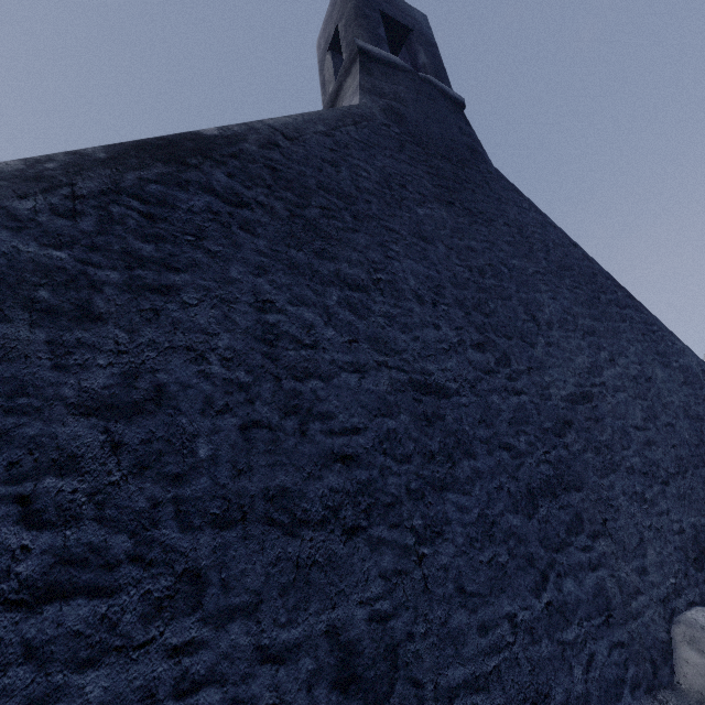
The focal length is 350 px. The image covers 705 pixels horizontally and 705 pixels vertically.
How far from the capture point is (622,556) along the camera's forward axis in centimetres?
279

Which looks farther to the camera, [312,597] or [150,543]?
[312,597]

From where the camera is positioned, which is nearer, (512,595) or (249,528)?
(249,528)

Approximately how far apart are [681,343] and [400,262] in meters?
4.36

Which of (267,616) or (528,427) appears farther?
(528,427)

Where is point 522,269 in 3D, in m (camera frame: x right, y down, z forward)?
(1.89, -0.92, 3.91)

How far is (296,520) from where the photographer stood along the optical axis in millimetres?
1749

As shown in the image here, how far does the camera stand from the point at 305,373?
210 cm

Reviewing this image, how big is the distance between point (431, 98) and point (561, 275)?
2.85m

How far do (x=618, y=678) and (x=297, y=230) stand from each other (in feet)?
12.3

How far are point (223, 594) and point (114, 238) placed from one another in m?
1.80

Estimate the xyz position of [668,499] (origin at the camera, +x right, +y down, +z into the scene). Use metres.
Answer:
(2.94, 1.37, 3.29)

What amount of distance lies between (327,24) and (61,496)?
7.53m

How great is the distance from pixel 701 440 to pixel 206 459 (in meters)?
5.12

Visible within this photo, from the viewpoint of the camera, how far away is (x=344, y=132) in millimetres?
3359

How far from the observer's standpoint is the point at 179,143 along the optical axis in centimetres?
238

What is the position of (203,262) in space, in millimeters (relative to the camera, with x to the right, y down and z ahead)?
(-871, -524, 2057)

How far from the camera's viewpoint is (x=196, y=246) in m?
2.08

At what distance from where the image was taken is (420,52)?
5.39 meters

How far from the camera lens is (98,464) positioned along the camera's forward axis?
1.45m

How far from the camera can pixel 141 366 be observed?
5.49 feet

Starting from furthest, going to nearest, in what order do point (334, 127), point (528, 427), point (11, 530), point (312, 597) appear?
1. point (334, 127)
2. point (528, 427)
3. point (312, 597)
4. point (11, 530)

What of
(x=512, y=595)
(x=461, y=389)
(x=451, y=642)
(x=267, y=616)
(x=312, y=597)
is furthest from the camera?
(x=461, y=389)
